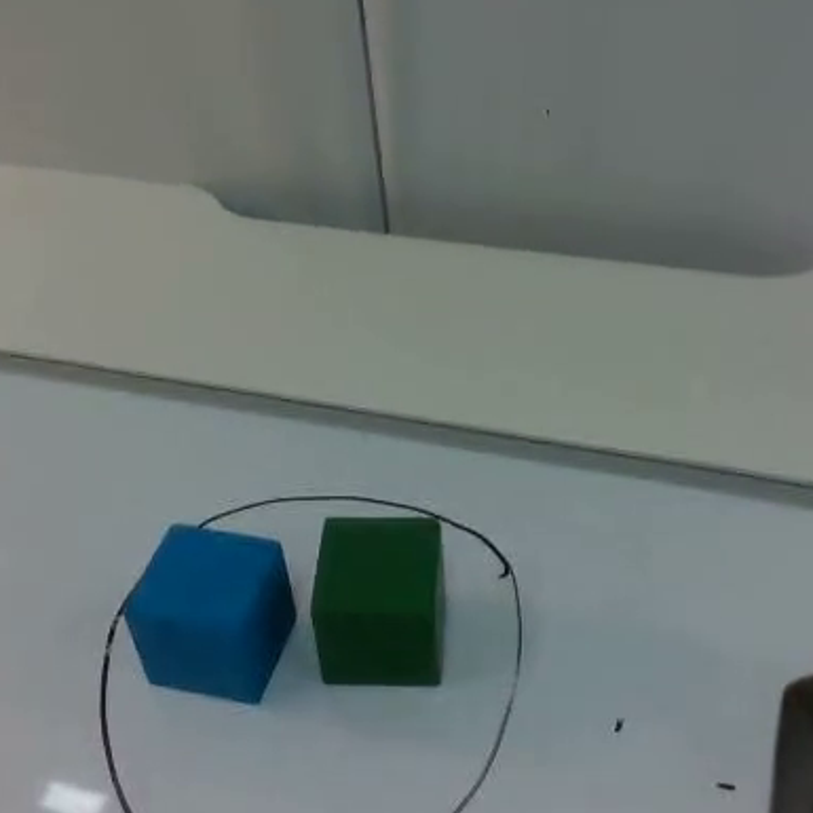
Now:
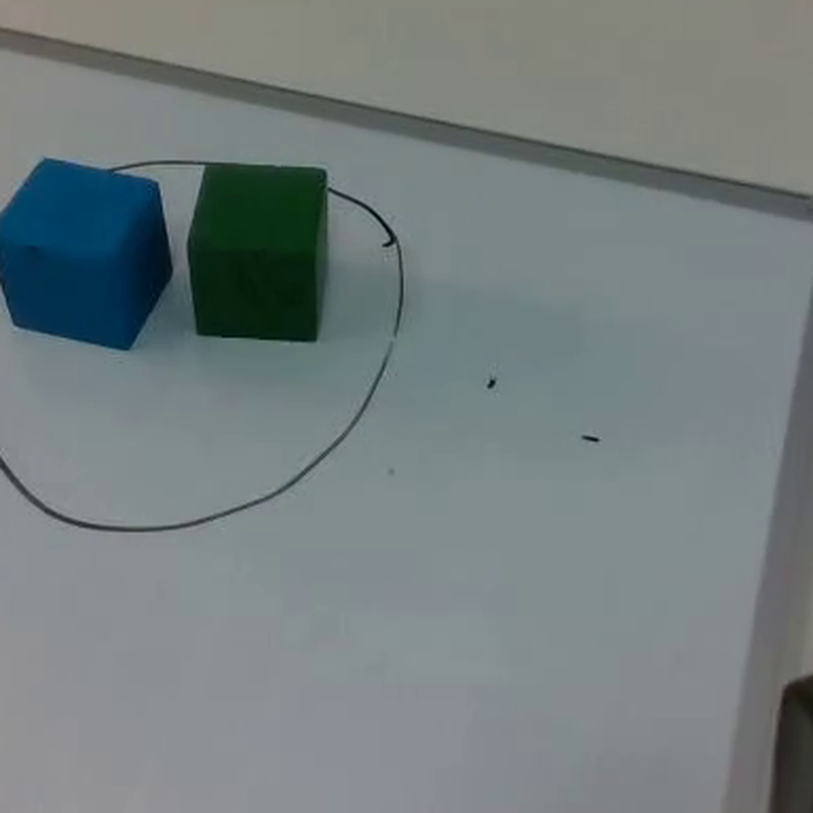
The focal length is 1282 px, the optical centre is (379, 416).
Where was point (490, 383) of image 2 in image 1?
[617, 726]
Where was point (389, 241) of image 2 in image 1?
[504, 572]
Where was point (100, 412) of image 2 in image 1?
[232, 776]
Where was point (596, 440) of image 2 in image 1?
[731, 788]
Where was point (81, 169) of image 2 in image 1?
[208, 535]
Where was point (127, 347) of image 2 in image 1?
[256, 701]
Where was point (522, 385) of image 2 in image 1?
[648, 728]
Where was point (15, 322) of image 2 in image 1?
[150, 680]
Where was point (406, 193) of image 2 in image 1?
[516, 518]
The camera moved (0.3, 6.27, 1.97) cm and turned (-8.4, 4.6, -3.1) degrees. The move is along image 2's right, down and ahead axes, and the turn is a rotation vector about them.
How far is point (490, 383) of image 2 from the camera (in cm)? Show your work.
Match in image 1: (617, 726)
Lens distortion: small
Corrected for the turn = (617, 726) rotated by (8.4, -4.6, 3.1) degrees = (496, 539)
Shift in y = 539 - 383 = 156 px
Pixels from centre = 539 - 416 = 123 px
Depth = (focal length * move down - pixels from centre * move ahead) / shift = (1282 * 6.27 - 123 * 1.97) / 156 = (8038.14 - 242.31) / 156 = 7795.83 / 156 = 50.0 cm
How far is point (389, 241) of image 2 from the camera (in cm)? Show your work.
Match in image 1: (504, 572)
Lens distortion: small
Corrected for the turn = (504, 572) rotated by (8.4, -4.6, 3.1) degrees = (397, 387)
Shift in y = 387 - 241 = 146 px
Pixels from centre = 387 - 416 = -29 px
Depth = (focal length * move down - pixels from centre * move ahead) / shift = (1282 * 6.27 - (-29) * 1.97) / 146 = (8038.14 - (-57.13)) / 146 = 8095.27 / 146 = 55.4 cm
